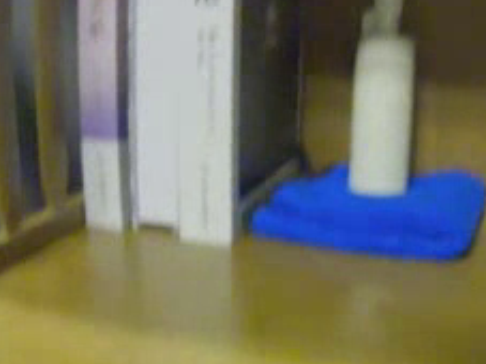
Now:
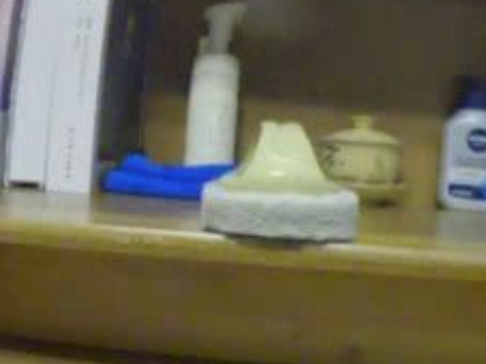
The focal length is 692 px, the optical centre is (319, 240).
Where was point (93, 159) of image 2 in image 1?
[233, 198]
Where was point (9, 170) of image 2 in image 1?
[138, 211]
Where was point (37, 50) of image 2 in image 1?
[153, 67]
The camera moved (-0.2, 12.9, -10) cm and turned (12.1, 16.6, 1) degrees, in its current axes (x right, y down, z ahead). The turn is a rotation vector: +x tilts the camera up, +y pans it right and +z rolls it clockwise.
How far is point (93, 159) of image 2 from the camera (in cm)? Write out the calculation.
In image 1: (233, 198)
Lens distortion: too large to triangulate
Depth: about 48.3 cm
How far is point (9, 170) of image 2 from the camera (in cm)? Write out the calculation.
In image 1: (138, 211)
Lens distortion: too large to triangulate
Depth: about 48.5 cm
